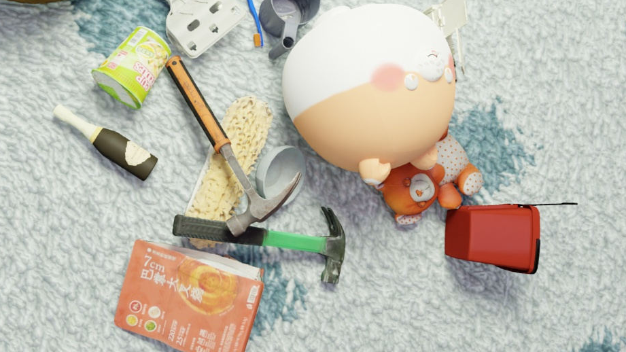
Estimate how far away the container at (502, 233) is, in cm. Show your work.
Opposite edges: (460, 207), (576, 204)
Actual span across the line of sight ≈ 20.4 cm
Span in pixels = √((576 - 460)² + (207 - 204)²) = 116 px
Focal length ≈ 620 px
Depth = focal length · actual span / span in pixels = 620 · 20.4 / 116 = 109.0 cm
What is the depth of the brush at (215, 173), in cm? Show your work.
Opposite edges: (256, 97), (196, 247)
Actual span across the line of sight ≈ 27.2 cm
Span in pixels = √((256 - 196)² + (247 - 97)²) = 162 px
Depth = focal length · actual span / span in pixels = 620 · 27.2 / 162 = 104.1 cm
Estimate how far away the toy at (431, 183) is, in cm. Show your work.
Opposite edges: (395, 219), (474, 165)
Actual span across the line of sight ≈ 16.8 cm
Span in pixels = √((474 - 395)² + (219 - 165)²) = 96 px
Depth = focal length · actual span / span in pixels = 620 · 16.8 / 96 = 108.5 cm
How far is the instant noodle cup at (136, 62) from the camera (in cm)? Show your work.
Opposite edges: (162, 39), (110, 95)
Actual span across the line of sight ≈ 12.5 cm
Span in pixels = √((162 - 110)² + (95 - 39)²) = 76 px
Depth = focal length · actual span / span in pixels = 620 · 12.5 / 76 = 102.0 cm
